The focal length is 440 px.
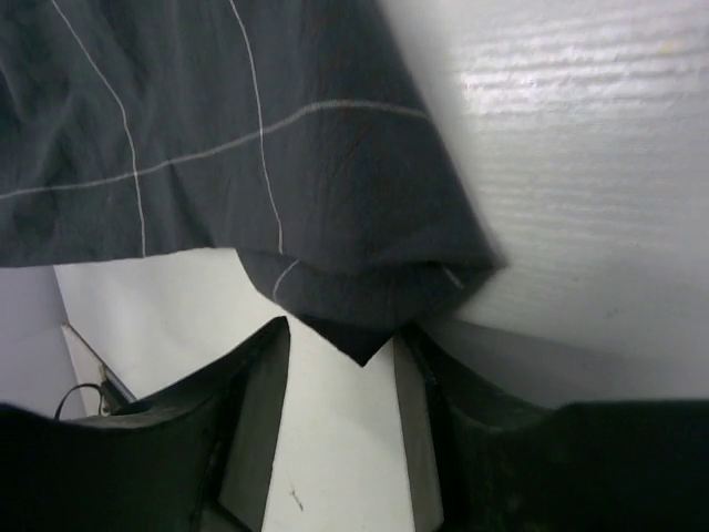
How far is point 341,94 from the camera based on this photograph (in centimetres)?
11.8

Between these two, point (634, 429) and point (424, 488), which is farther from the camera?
point (424, 488)

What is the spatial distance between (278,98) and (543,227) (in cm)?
9.1

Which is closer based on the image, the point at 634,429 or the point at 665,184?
the point at 634,429

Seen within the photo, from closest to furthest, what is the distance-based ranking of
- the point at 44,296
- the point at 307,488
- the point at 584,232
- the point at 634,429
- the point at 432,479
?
1. the point at 634,429
2. the point at 432,479
3. the point at 584,232
4. the point at 307,488
5. the point at 44,296

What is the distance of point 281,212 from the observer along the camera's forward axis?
0.15 metres

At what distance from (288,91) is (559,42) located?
0.254 feet

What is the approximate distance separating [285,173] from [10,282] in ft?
2.20

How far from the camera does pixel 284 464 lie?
0.800ft

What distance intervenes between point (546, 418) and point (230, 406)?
0.06 m

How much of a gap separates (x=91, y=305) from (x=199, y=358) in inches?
11.88

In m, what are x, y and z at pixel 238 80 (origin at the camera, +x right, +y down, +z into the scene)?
(-0.043, -0.069, 0.159)

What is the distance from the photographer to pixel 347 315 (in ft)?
0.43

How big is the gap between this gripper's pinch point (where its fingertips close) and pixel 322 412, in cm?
6.8

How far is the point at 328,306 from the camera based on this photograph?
0.13 meters

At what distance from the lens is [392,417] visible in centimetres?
16.3

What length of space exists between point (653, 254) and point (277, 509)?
258 mm

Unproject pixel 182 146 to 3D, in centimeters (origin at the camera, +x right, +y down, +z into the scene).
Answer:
(-7.9, -5.6, 19.9)

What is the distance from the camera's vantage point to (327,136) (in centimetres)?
12.1

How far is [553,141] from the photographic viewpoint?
9.6 cm

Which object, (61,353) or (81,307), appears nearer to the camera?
(81,307)

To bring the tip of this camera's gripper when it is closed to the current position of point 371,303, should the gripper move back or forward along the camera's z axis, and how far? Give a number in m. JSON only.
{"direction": "back", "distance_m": 0.021}

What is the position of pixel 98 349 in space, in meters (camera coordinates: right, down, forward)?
(-0.334, 0.104, 0.560)

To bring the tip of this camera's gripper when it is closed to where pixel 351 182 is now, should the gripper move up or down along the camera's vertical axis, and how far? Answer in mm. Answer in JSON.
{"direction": "up", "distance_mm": 43}

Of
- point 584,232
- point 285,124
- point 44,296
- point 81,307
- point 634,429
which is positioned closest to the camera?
point 634,429

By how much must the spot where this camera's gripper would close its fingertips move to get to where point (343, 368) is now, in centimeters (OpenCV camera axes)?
(0.0, 2.1, 2.7)

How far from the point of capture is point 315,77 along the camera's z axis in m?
0.12
